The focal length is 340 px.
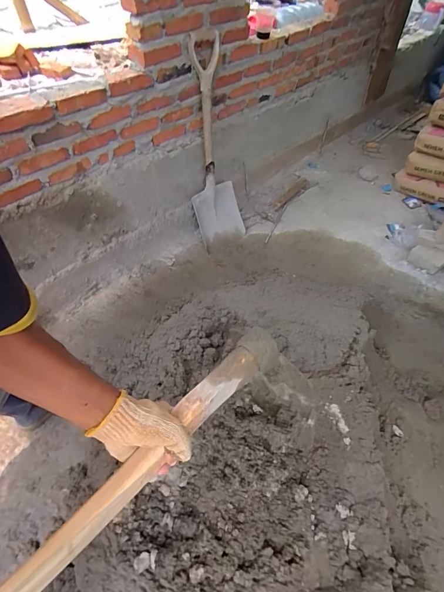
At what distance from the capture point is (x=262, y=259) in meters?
1.694

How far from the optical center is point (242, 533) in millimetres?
853

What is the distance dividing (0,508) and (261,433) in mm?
856

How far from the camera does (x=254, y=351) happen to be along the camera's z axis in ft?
1.691

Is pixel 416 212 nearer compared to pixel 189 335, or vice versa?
pixel 189 335

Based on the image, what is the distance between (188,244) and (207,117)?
1.898ft

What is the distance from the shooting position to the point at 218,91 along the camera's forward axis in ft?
4.812

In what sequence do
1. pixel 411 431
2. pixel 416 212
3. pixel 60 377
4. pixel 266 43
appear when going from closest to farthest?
pixel 60 377 → pixel 411 431 → pixel 266 43 → pixel 416 212

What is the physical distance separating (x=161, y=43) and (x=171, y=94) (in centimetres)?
16.7

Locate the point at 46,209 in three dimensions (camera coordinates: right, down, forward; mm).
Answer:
(-597, -295, 1175)

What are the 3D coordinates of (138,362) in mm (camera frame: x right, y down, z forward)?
(-282, 224, 1169)

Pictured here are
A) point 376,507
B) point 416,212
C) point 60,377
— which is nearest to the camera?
point 60,377

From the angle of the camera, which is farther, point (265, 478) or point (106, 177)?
point (106, 177)

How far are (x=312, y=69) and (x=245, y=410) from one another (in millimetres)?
1893

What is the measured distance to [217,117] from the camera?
1569mm

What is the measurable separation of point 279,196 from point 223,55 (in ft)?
2.444

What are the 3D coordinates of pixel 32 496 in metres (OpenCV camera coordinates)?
(-0.547, 0.579, 0.995)

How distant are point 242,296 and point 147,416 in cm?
88.2

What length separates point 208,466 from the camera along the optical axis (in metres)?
0.751

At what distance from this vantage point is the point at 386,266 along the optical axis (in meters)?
1.686

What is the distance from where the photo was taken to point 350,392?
1.024m

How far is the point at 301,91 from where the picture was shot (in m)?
1.809

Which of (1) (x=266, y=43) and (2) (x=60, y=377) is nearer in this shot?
(2) (x=60, y=377)
